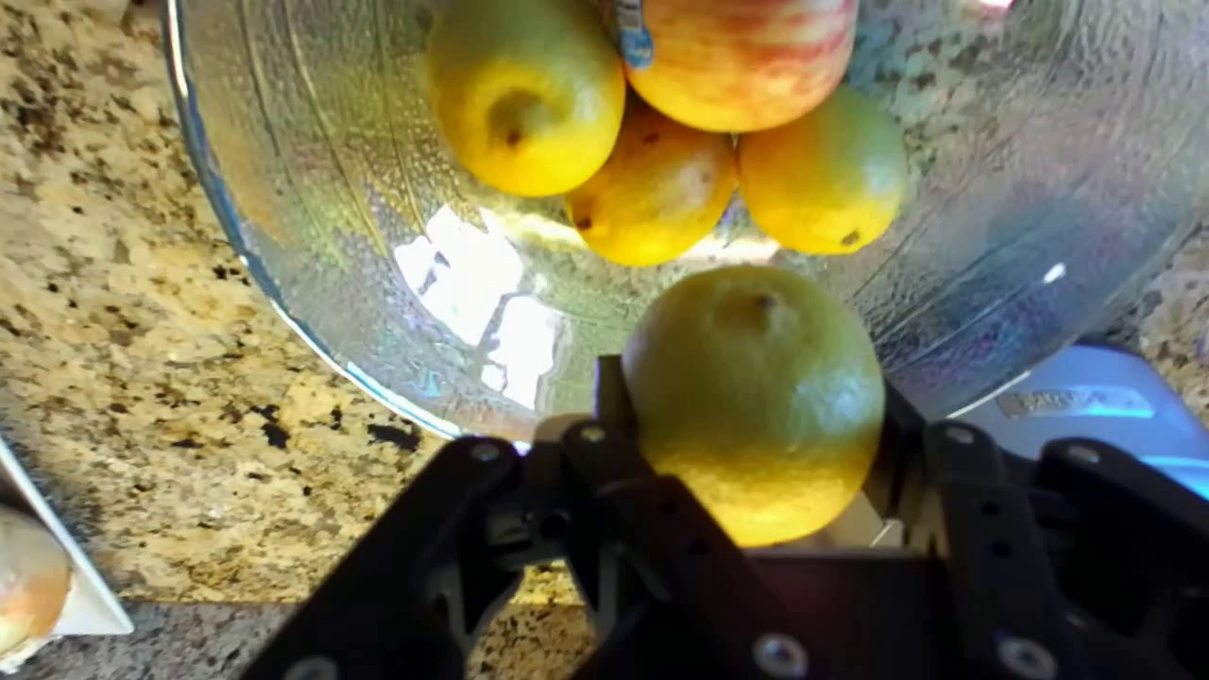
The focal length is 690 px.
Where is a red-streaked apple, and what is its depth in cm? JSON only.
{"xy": [742, 58], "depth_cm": 18.7}
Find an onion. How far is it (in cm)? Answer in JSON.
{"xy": [27, 571], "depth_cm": 36.1}
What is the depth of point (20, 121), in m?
0.266
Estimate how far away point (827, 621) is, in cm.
8.4
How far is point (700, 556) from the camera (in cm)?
8.7
